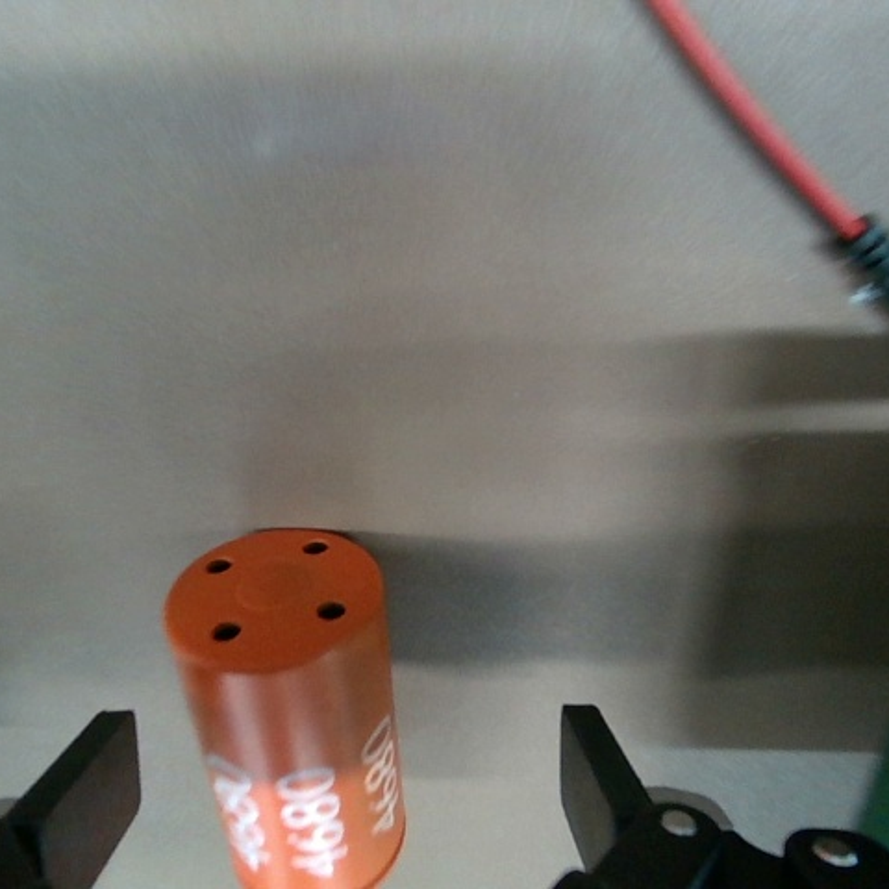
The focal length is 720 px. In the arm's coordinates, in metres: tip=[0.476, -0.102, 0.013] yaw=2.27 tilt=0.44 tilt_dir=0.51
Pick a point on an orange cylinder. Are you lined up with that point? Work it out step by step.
Orange cylinder: at (275, 619)
Spot straight below the gripper: (353, 723)
Gap right in the picture ≈ -0.012 m
Gap up in the picture ≈ 0.037 m
Picture right, in the arm's axes = (cos(yaw), sin(yaw)) = (cos(2.27), sin(2.27)) = (-0.644, 0.765)
Picture up, in the arm's axes = (-sin(yaw), cos(yaw)) = (-0.765, -0.644)
Move = gap right × picture right + gap up × picture up = -0.012 × (-0.644, 0.765) + 0.037 × (-0.765, -0.644) = (-0.021, -0.033) m
Goal = tip + move = (0.476, -0.102) + (-0.021, -0.033) = (0.455, -0.135) m
Distance to move = √((-0.021)² + (-0.033)²) = 0.039 m
Lined up (within 0.02 m)? 0.039 ≥ 0.02, so no
